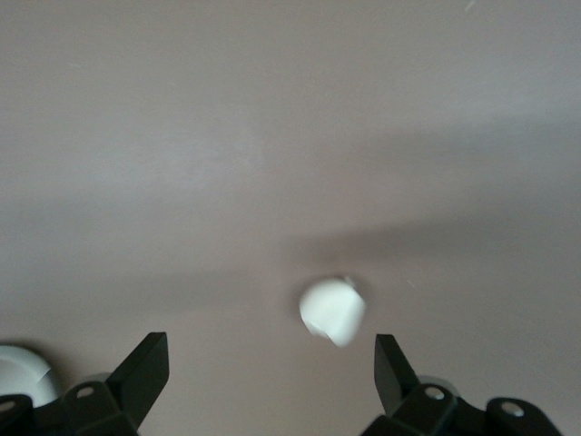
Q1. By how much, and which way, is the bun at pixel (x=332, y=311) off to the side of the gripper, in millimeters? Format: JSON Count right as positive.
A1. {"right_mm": 46}

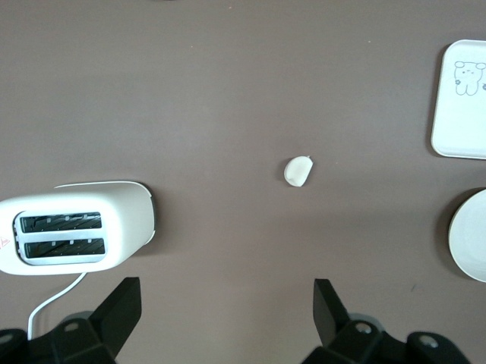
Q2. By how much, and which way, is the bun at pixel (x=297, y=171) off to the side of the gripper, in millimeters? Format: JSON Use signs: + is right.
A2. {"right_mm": 112}

